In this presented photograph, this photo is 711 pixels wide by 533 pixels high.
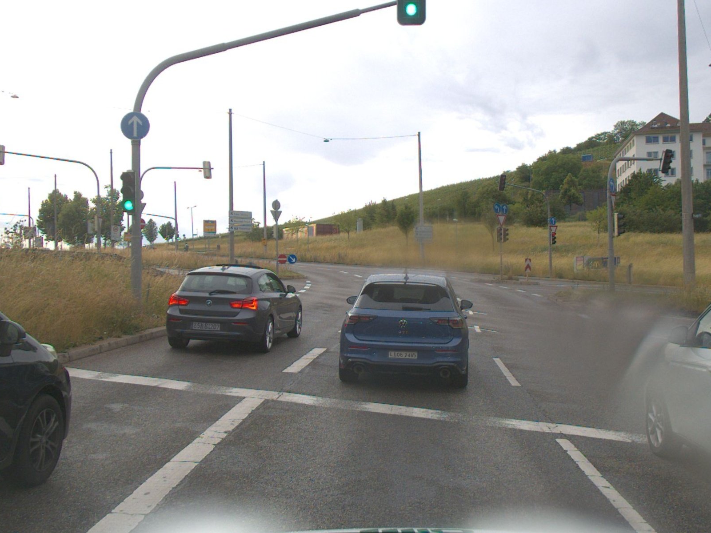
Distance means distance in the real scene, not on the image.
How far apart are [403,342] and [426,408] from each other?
1.02 m

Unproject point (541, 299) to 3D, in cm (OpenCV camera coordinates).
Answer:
(722, 122, 2773)

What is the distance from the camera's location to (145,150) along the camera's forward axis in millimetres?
15441

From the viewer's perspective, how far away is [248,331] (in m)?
11.8

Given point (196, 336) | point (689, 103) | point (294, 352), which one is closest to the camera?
point (196, 336)

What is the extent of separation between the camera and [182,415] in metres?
7.44

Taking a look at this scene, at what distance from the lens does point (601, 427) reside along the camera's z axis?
741cm

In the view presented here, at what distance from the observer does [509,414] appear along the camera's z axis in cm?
779

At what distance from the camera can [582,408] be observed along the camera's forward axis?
8247 mm

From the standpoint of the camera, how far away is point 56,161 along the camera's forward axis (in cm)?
3880

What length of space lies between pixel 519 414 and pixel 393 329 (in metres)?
1.92

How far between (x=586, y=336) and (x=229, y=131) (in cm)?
4374

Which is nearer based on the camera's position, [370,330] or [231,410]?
[231,410]

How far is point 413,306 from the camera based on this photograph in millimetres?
8998

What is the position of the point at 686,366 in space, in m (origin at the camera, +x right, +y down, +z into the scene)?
(2.71, 0.78, 5.79)

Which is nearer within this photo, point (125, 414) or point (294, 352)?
point (125, 414)

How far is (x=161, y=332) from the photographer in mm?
14197

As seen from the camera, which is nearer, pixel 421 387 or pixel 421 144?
pixel 421 387

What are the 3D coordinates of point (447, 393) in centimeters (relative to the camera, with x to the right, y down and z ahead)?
(116, 152, 899)

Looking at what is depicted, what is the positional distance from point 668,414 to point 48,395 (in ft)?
16.4

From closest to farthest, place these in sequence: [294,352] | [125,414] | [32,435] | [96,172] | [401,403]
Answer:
[32,435] → [125,414] → [401,403] → [294,352] → [96,172]

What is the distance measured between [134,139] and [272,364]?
21.6 feet

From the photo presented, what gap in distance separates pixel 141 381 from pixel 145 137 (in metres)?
7.50
